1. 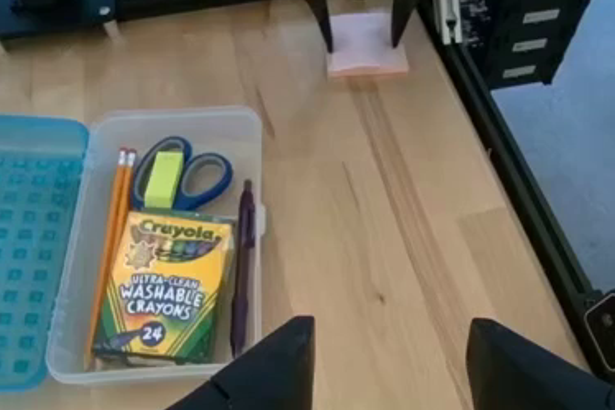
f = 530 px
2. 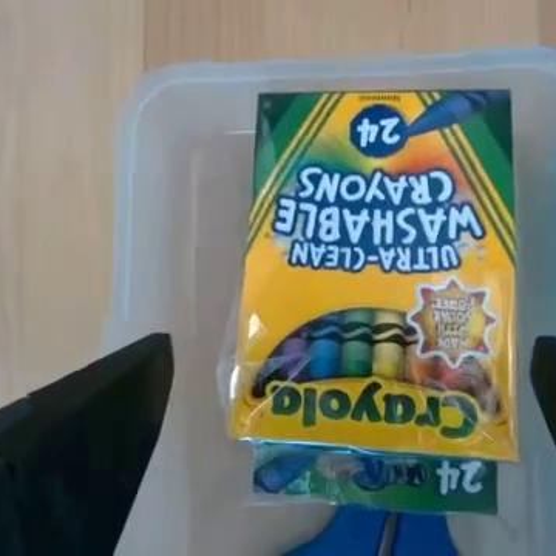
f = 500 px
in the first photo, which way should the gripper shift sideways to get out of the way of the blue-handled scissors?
Right
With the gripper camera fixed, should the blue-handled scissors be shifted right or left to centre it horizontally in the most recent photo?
Left
